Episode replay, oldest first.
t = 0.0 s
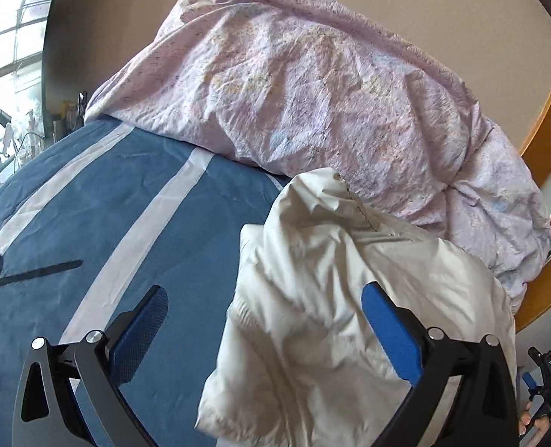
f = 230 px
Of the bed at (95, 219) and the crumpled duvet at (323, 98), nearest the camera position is the bed.
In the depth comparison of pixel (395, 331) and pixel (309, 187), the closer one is pixel (395, 331).
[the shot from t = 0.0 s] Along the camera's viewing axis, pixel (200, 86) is 24 cm out.
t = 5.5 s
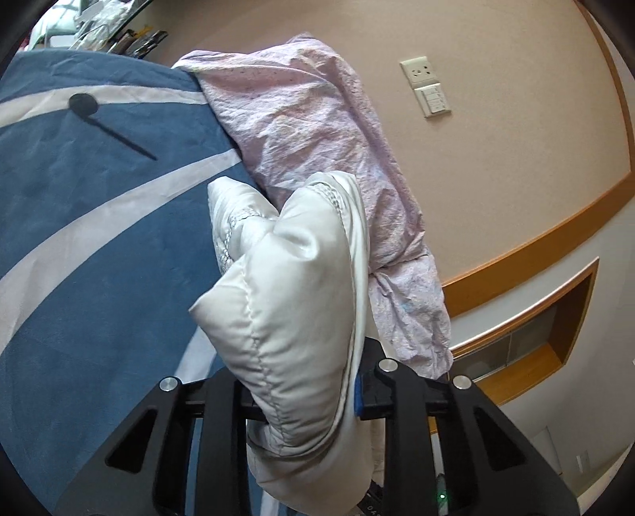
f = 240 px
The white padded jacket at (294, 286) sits 6 cm from the camera.
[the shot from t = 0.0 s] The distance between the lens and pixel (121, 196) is 20 cm.
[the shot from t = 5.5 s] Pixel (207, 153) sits 30 cm from the camera.
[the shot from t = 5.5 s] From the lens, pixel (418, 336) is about 66 cm away.
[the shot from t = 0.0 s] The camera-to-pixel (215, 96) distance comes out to 24 cm.
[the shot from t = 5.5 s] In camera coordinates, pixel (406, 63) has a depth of 46 cm.
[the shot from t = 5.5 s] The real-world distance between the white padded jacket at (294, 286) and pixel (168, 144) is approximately 27 cm.
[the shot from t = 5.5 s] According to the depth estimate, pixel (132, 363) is 12 cm from the camera.
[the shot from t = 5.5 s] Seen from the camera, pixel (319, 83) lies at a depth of 40 cm.
